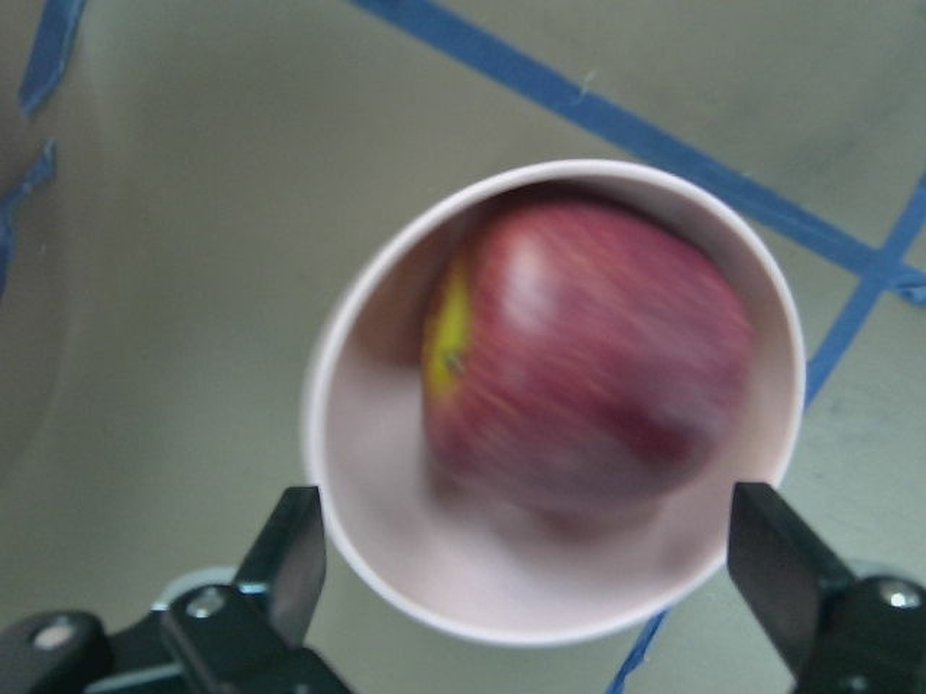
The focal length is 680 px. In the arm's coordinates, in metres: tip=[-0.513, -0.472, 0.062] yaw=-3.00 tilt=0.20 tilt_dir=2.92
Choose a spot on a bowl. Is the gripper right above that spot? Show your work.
Bowl: at (489, 571)
Spot straight below the gripper: (523, 508)
Gap right in the picture ≈ -0.005 m
Gap up in the picture ≈ -0.029 m
Picture right, in the arm's axes = (cos(yaw), sin(yaw)) = (cos(-3.00), sin(-3.00)) = (-0.990, -0.141)
Picture up, in the arm's axes = (-sin(yaw), cos(yaw)) = (0.141, -0.990)
Move = gap right × picture right + gap up × picture up = -0.005 × (-0.990, -0.141) + (-0.029) × (0.141, -0.990) = (0.001, 0.029) m
Target = tip + move = (-0.513, -0.472) + (0.001, 0.029) = (-0.512, -0.443) m
Distance to move = √(0.001² + 0.029²) = 0.029 m
Lined up (within 0.02 m)? 0.029 ≥ 0.02, so no
